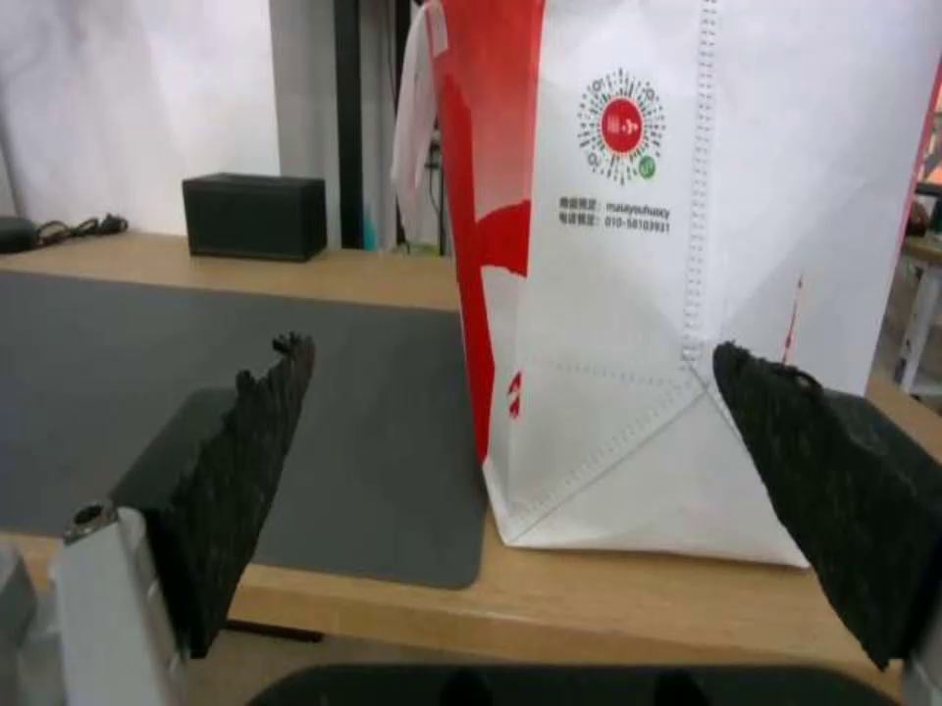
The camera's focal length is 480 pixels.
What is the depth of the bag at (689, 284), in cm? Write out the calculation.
Actual size: about 22.9 cm
Edge pixels: (471, 284), (890, 284)
Apparent size = 890 - 471 = 419 px
Depth = focal length * actual size / apparent size = 480 * 22.9 / 419 = 26.2 cm
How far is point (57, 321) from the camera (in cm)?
56.3
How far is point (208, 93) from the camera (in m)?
0.86
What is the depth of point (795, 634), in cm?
27.0
